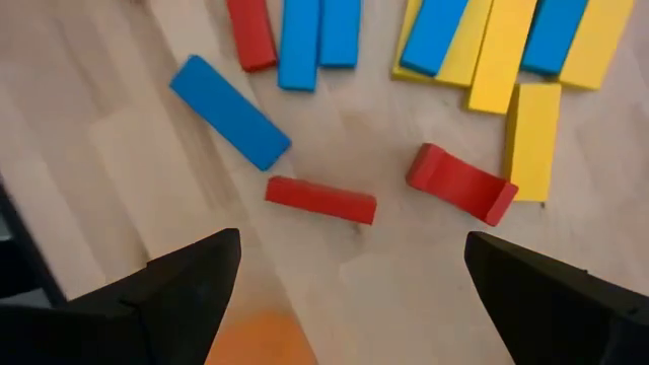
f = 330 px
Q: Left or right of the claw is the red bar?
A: Relative to my fingers, the red bar is on my left.
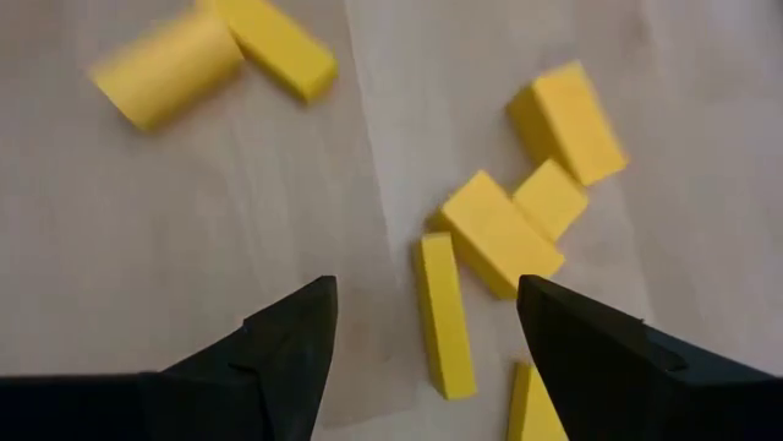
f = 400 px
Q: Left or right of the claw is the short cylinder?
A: Relative to my fingers, the short cylinder is on my left.
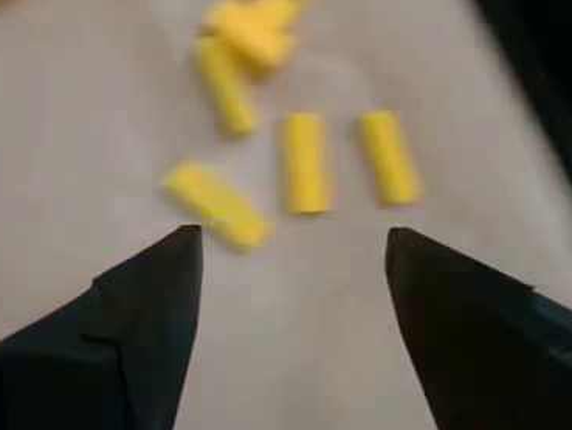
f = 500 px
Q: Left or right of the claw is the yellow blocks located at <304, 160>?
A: Relative to my fingers, the yellow blocks located at <304, 160> is on my right.
